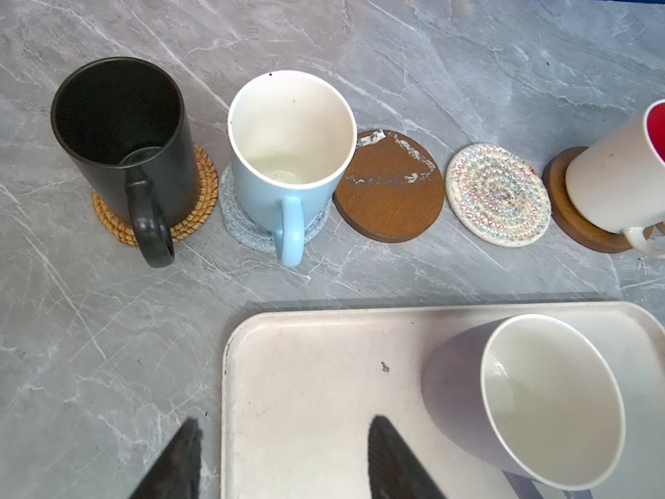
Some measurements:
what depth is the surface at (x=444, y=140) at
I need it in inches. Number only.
15.3
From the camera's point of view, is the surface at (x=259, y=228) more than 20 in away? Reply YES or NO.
NO
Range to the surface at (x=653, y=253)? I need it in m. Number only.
0.341
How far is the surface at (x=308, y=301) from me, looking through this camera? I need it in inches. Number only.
11.8
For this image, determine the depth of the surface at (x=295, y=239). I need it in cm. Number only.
21.0
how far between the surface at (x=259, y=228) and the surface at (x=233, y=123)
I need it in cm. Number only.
10.4
